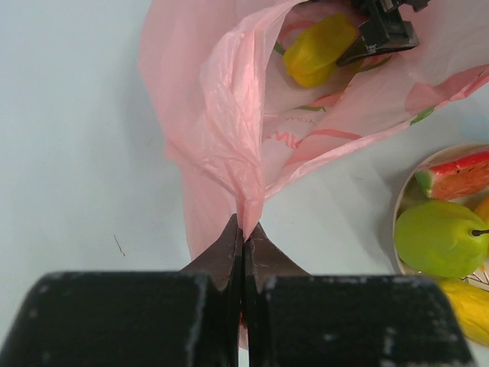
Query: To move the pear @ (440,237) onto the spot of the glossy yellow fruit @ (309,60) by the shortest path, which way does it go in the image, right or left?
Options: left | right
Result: left
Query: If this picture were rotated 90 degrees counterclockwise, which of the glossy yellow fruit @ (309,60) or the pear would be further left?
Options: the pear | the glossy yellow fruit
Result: the glossy yellow fruit
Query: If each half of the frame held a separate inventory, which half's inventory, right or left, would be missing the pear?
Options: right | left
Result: left
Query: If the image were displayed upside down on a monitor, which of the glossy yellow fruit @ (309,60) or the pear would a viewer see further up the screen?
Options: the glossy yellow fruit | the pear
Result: the pear
